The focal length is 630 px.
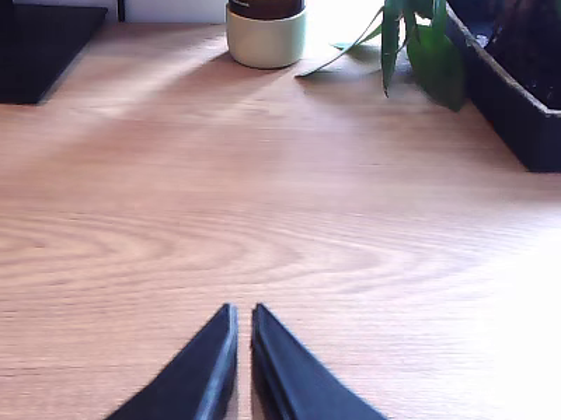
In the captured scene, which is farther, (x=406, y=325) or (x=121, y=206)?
(x=121, y=206)

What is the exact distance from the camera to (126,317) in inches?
11.18

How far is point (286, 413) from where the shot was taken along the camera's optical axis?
89 millimetres

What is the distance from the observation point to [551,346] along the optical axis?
28.1 cm

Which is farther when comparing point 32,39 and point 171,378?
point 32,39

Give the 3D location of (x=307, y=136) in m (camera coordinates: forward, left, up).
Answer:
(0.412, -0.018, 0.048)

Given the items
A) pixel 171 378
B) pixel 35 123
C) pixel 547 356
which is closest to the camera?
pixel 171 378

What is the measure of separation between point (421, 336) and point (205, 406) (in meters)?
0.207

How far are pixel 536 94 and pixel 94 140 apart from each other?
286mm

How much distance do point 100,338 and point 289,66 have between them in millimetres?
291

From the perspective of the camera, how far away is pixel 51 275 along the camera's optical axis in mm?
303

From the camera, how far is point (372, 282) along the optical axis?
12.13 inches

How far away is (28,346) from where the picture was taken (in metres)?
0.268

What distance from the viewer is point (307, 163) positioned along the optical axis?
38.8 centimetres

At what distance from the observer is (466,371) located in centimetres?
26.8

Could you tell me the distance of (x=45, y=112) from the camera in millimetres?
428

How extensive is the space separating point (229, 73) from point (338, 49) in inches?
3.90

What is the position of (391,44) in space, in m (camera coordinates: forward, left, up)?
(0.455, -0.079, 0.118)

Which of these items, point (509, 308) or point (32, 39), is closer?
point (509, 308)

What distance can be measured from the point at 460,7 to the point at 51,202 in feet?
1.167

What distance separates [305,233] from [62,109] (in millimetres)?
207

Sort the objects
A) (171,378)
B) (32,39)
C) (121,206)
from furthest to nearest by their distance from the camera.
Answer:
(32,39)
(121,206)
(171,378)

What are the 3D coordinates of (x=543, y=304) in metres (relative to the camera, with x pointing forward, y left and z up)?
(0.300, -0.119, -0.043)
